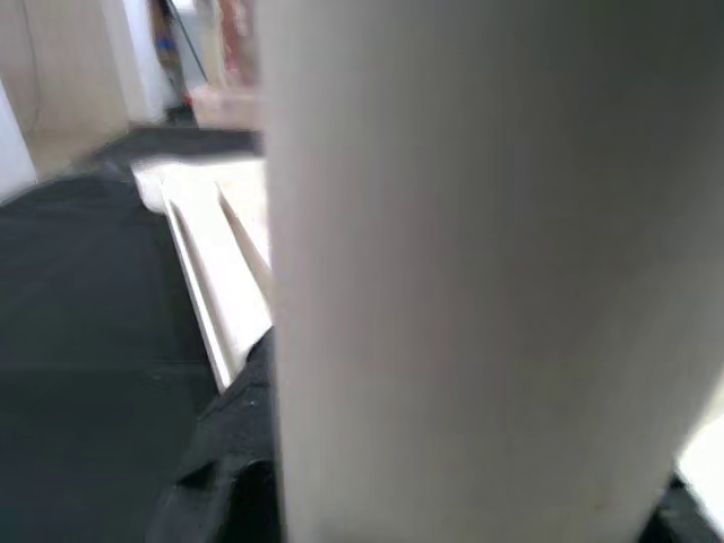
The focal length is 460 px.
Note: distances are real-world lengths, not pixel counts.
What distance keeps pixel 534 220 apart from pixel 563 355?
0.051 ft

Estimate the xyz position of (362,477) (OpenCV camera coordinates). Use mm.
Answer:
(0, 29, 62)

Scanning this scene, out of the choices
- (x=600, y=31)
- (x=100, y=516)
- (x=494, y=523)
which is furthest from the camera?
(x=100, y=516)

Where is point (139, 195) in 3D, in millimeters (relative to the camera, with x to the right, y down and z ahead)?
(-213, -69, 431)

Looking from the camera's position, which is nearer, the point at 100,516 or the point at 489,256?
the point at 489,256

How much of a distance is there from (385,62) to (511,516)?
0.059 meters

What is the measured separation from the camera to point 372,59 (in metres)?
0.045

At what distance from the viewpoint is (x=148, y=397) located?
23.2 cm

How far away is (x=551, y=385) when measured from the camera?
2.02 inches

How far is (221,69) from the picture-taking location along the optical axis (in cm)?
92.4

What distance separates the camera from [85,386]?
23.8cm

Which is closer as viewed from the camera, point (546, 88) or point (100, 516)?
point (546, 88)

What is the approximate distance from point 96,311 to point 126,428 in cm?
10.4

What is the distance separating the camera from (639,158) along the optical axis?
4.4cm

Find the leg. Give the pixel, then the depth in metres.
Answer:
(475, 273), 0.049 metres

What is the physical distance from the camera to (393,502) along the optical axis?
0.063m

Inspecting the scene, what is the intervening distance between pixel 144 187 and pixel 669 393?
430 millimetres

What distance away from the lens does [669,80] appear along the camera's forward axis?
0.140ft
